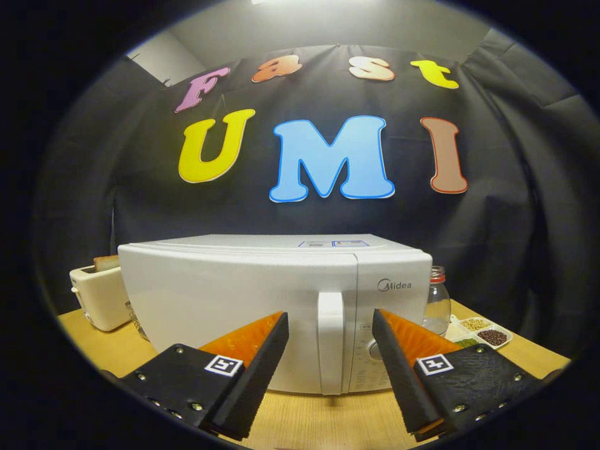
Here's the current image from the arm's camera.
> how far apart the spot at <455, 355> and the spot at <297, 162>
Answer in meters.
About 0.568 m, straight-line.
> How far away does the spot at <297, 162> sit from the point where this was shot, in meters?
0.547 m.
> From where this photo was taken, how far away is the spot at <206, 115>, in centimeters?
About 64.8 cm from the camera.
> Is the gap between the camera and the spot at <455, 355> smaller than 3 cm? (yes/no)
no
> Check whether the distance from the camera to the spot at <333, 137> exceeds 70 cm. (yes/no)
no
